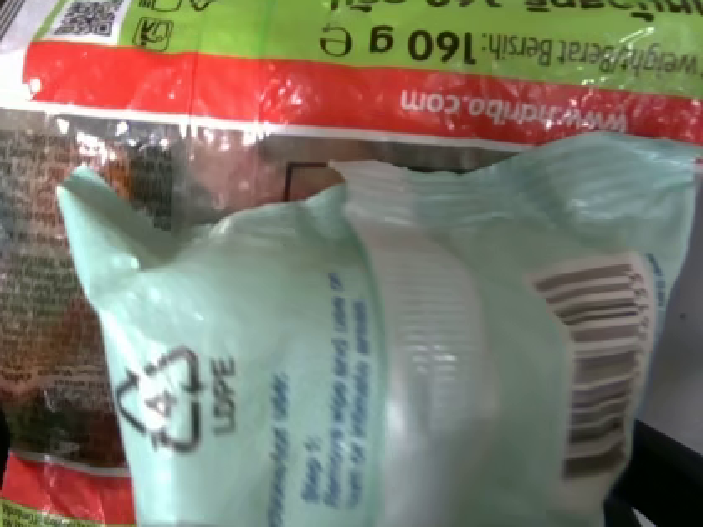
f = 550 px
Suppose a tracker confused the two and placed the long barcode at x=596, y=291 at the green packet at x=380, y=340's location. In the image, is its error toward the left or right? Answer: left
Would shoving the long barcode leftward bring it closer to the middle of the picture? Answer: yes
